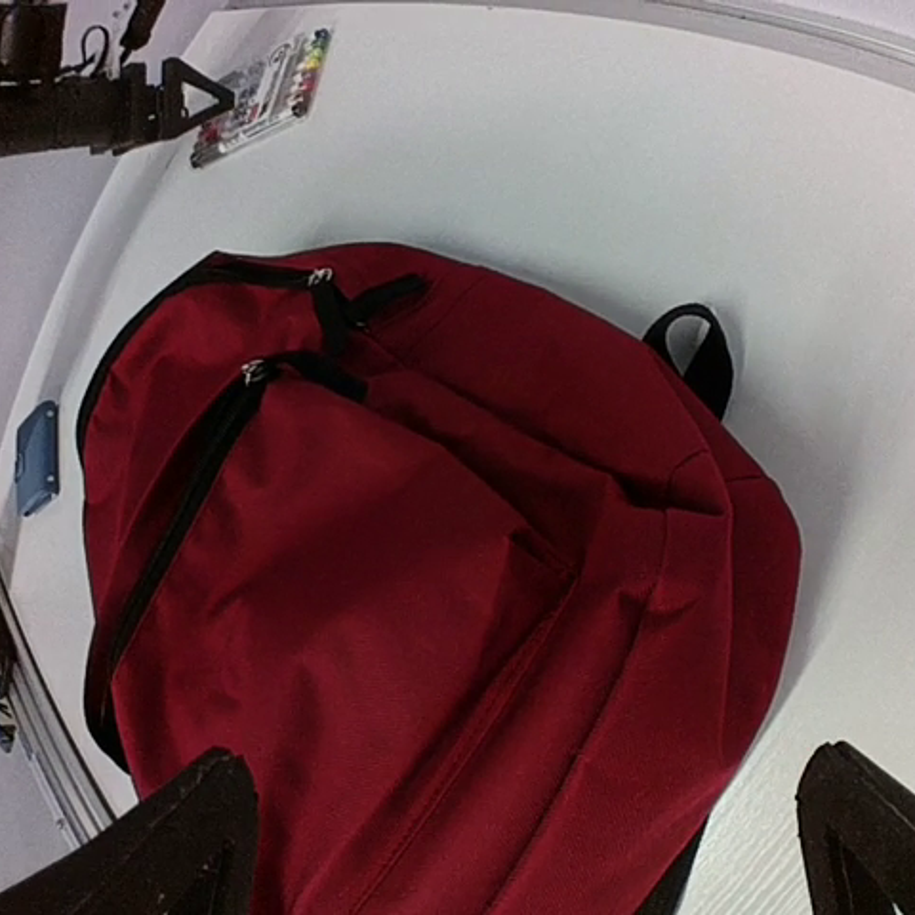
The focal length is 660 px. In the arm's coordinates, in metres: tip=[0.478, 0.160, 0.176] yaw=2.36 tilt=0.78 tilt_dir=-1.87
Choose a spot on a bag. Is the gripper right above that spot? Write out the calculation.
Bag: pixel (435, 553)
Going straight down, the gripper lands at: (663, 708)
Gap right in the picture ≈ -0.062 m
Gap up in the picture ≈ 0.043 m
Picture right, in the arm's axes = (cos(yaw), sin(yaw)) = (cos(2.36), sin(2.36)) = (-0.710, 0.704)
Picture up, in the arm's axes = (-sin(yaw), cos(yaw)) = (-0.704, -0.710)
Move = gap right * picture right + gap up * picture up = -0.062 * (-0.710, 0.704) + 0.043 * (-0.704, -0.710) = (0.014, -0.074) m
Goal = tip + move = (0.478, 0.160) + (0.014, -0.074) = (0.492, 0.086) m
Distance to move = sqrt(0.014^2 + (-0.074)^2) = 0.075 m
Lined up (within 0.02 m)? 0.075 >= 0.02, so no
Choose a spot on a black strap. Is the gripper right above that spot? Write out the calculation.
Black strap: pixel (710, 372)
Going straight down, the gripper lands at: (663, 708)
Gap right in the picture ≈ 0.003 m
Gap up in the picture ≈ 0.121 m
Picture right, in the arm's axes = (cos(yaw), sin(yaw)) = (cos(2.36), sin(2.36)) = (-0.710, 0.704)
Picture up, in the arm's axes = (-sin(yaw), cos(yaw)) = (-0.704, -0.710)
Move = gap right * picture right + gap up * picture up = 0.003 * (-0.710, 0.704) + 0.121 * (-0.704, -0.710) = (-0.087, -0.084) m
Goal = tip + move = (0.478, 0.160) + (-0.087, -0.084) = (0.391, 0.076) m
Distance to move = sqrt((-0.087)^2 + (-0.084)^2) = 0.121 m
Lined up (within 0.02 m)? 0.121 >= 0.02, so no
